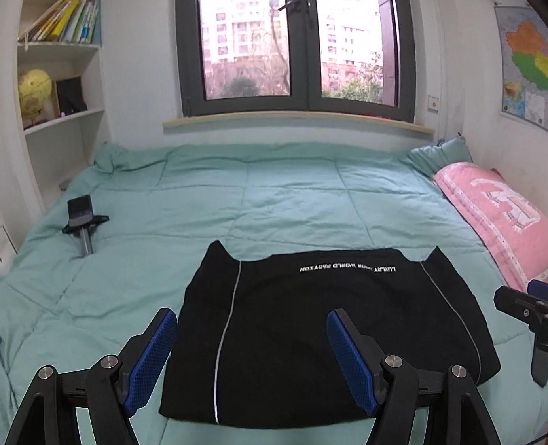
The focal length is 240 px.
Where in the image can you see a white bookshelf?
(57, 78)

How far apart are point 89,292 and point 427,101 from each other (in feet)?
5.009

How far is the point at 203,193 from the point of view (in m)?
0.764

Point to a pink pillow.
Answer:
(504, 221)

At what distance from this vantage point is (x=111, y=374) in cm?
5.5

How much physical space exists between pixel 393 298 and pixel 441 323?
0.376 ft

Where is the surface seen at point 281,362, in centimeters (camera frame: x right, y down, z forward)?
(1.3, 18.8, 28.9)

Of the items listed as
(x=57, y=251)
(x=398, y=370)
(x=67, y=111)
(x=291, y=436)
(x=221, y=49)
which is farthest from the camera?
(x=221, y=49)

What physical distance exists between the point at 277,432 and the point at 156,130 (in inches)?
46.68

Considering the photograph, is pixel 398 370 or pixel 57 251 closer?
pixel 398 370

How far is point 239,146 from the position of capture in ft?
3.400

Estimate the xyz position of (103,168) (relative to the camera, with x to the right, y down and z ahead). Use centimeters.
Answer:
(-70.9, -24.3, 81.7)

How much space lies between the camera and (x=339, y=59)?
3.149 feet

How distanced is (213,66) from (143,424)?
126.9 cm

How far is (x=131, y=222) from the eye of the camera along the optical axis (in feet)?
2.000

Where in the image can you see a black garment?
(323, 339)

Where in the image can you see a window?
(294, 42)

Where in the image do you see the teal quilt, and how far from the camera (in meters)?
(259, 196), 0.772 meters

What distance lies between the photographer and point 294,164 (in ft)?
3.210

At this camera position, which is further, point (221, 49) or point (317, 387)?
point (221, 49)

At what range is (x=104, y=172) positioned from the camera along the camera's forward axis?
81.8 cm

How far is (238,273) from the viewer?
0.422 m
